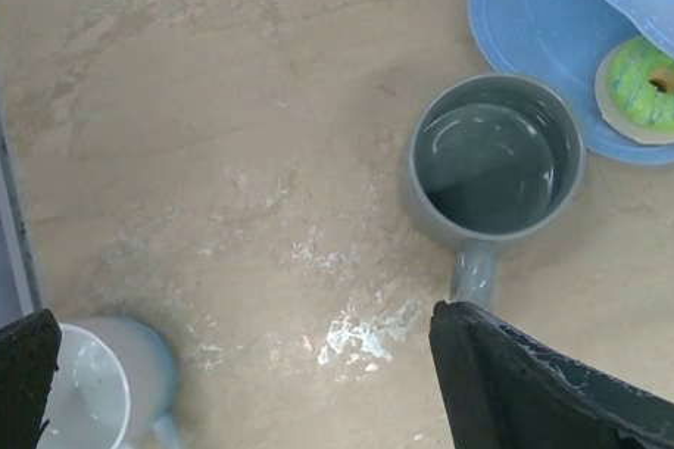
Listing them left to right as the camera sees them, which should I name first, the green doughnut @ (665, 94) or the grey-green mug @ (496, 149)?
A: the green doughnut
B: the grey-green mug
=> B
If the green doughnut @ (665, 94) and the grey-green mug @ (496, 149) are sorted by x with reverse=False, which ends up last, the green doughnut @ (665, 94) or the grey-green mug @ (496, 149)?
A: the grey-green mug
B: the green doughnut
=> B
